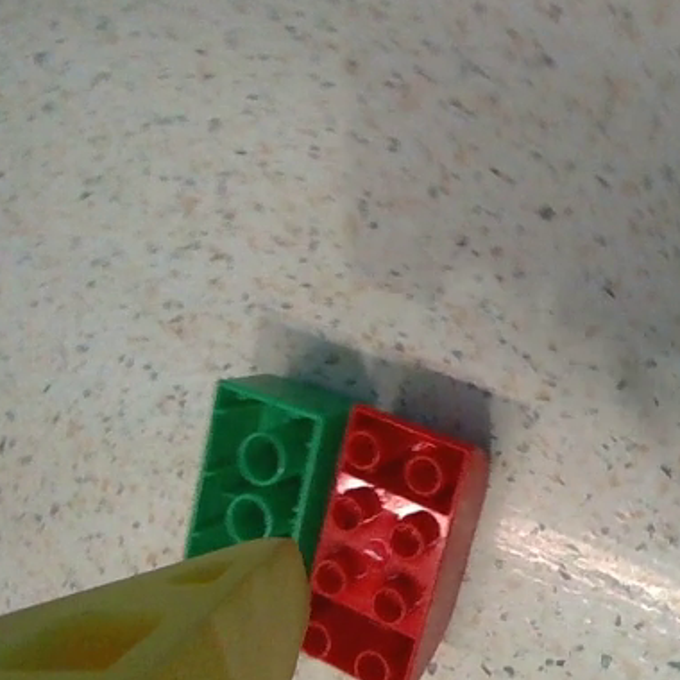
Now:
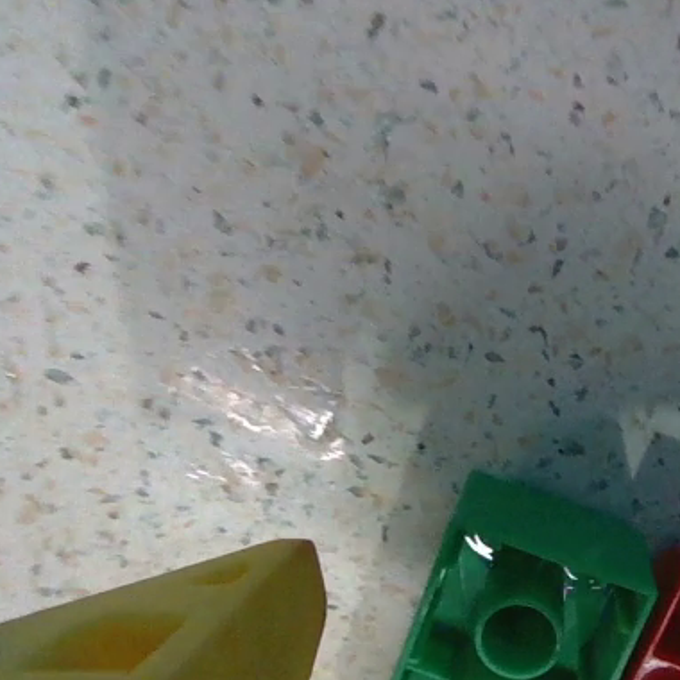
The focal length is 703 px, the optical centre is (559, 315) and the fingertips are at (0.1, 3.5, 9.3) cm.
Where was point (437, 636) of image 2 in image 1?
[219, 458]
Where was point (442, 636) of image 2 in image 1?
[221, 459]
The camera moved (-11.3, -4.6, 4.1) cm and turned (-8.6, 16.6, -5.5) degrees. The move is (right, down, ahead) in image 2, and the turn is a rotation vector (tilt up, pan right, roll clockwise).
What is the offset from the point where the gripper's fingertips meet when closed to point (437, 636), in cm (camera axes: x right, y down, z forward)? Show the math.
Match in image 1: (219, 458)
Lens distortion: small
Corrected for the turn = (219, 458) rotated by (8.6, -16.6, 5.5) degrees = (-84, 318)
Shift in x = -84 - 437 = -521 px
Pixels from centre = -84 - 559 = -643 px
Depth = (focal length * move right - pixels from centre * move ahead) / shift = (703 * (-11.3) - (-643) * 4.1) / (-521) = (-7943.9 - (-2636.3)) / (-521) = -5307.6 / (-521) = 10.2 cm
Right of the camera = (x - centre x) * depth / focal length = (437 - 559) * 10.2 / 703 = -1.8 cm
Down from the camera = (y - centre y) * depth / focal length = (636 - 315) * 10.2 / 703 = 4.7 cm
Offset = (right, down, depth) - fingertips = (-1.8, 4.7, 10.2) - (0.1, 3.5, 9.3) = (-1.9, 1.2, 0.9) cm
Between the fingers? maybe
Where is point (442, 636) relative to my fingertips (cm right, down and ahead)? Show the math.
Match in image 1: (221, 459)
Lens distortion: small
Corrected for the turn = (221, 459) rotated by (8.6, -16.6, 5.5) degrees = (-81, 320)
Shift in x = -81 - 442 = -523 px
Pixels from centre = -81 - 559 = -640 px
Depth = (focal length * move right - pixels from centre * move ahead) / shift = (703 * (-11.3) - (-640) * 4.1) / (-523) = (-7943.9 - (-2624)) / (-523) = -5319.9 / (-523) = 10.2 cm
Right of the camera = (x - centre x) * depth / focal length = (442 - 559) * 10.2 / 703 = -1.7 cm
Down from the camera = (y - centre y) * depth / focal length = (636 - 315) * 10.2 / 703 = 4.7 cm
Offset = (right, down, depth) - fingertips = (-1.7, 4.7, 10.2) - (0.1, 3.5, 9.3) = (-1.8, 1.2, 0.9) cm
Between the fingers? maybe
